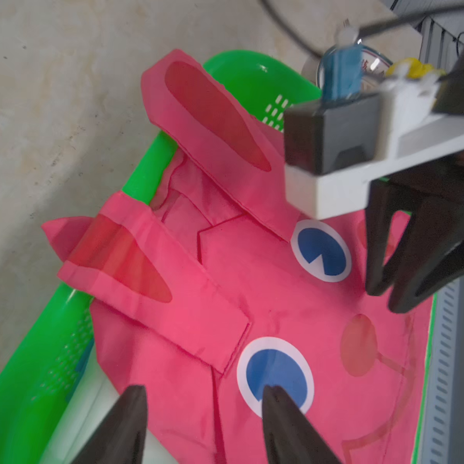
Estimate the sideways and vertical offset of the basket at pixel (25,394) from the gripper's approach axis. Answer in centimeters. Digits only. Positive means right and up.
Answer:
(-9.0, -4.0)
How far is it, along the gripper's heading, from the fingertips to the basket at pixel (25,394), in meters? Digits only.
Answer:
0.026
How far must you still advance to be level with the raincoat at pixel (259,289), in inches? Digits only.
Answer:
3.5
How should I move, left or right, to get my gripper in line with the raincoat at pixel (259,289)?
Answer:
right
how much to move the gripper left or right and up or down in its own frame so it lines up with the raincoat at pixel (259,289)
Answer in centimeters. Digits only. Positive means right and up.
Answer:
(4.5, -2.2)
